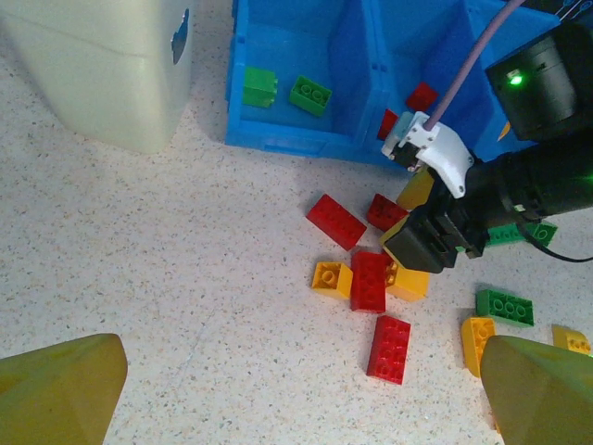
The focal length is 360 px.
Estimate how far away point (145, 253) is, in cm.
36.2
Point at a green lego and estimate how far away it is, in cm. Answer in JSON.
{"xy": [309, 96], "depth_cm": 46.5}
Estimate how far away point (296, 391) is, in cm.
35.1
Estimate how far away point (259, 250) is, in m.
0.394
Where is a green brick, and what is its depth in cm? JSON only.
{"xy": [511, 310], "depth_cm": 42.7}
